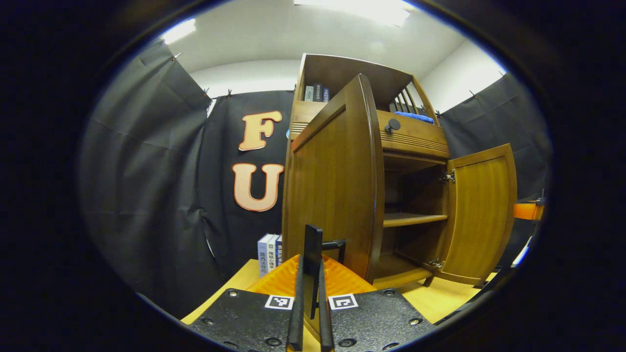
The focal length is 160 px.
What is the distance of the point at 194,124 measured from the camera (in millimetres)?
792

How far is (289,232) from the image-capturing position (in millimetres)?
347

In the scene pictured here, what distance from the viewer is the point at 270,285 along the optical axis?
77 mm

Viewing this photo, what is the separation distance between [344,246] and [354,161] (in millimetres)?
95

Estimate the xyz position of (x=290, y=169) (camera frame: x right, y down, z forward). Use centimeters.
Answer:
(-5.4, -2.5, 39.1)

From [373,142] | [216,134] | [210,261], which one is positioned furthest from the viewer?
[216,134]

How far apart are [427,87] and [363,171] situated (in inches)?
98.97

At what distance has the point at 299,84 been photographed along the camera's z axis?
450 mm

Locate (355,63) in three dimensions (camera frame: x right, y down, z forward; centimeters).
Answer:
(21.3, -63.6, 54.4)

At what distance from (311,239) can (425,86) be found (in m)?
2.633

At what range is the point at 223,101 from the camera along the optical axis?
3.202ft

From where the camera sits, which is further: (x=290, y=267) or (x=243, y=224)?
(x=243, y=224)

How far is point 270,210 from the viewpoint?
900mm

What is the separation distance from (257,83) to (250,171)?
100.6 centimetres

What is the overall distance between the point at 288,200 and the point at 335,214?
0.729 ft

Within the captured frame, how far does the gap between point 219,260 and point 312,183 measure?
3.460 ft

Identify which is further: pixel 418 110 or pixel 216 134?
pixel 418 110

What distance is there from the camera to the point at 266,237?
0.614m

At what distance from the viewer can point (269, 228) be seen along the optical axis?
0.897 m

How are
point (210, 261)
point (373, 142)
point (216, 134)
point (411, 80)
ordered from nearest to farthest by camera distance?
1. point (373, 142)
2. point (411, 80)
3. point (210, 261)
4. point (216, 134)

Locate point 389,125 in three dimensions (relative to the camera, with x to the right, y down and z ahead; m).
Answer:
(0.217, -0.166, 0.377)

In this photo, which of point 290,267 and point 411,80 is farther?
point 411,80

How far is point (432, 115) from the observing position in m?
0.467
